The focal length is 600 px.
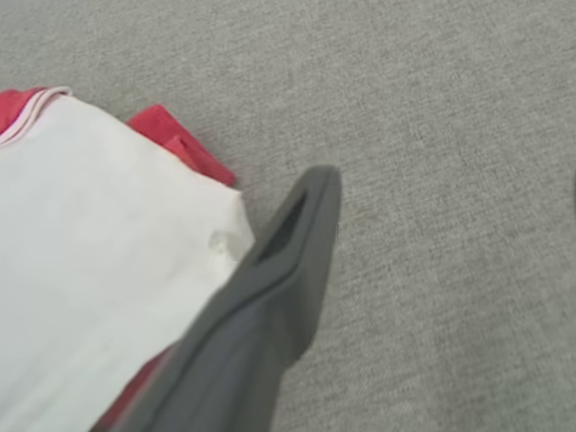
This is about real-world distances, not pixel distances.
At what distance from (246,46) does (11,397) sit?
5.95 inches

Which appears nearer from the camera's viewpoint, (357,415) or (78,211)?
(357,415)

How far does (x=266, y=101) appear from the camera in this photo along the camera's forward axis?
0.226m

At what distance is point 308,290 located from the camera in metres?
0.088

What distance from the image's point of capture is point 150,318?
0.519 ft

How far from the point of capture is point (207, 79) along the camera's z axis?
248 mm

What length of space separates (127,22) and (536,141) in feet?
0.706

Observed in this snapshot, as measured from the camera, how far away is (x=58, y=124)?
0.681 feet

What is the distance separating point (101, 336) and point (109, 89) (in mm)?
143

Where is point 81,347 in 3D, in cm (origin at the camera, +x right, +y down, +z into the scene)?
(-4.7, 3.0, 16.0)

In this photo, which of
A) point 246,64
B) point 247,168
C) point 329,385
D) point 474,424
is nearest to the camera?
point 474,424

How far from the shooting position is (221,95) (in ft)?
0.786

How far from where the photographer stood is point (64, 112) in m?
0.211

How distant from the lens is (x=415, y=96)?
0.648ft

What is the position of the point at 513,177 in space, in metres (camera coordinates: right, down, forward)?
(0.066, -0.011, 0.166)

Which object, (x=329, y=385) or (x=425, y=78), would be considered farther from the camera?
(x=425, y=78)

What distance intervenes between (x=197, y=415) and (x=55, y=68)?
270 millimetres

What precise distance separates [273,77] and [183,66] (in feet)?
0.154

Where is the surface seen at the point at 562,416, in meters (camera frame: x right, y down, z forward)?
(0.063, 0.048, 0.132)

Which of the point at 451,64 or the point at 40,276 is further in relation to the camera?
the point at 451,64

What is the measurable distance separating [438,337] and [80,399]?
83 millimetres

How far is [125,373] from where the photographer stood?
150 millimetres

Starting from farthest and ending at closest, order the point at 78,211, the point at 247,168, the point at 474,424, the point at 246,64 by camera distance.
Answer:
the point at 246,64, the point at 247,168, the point at 78,211, the point at 474,424
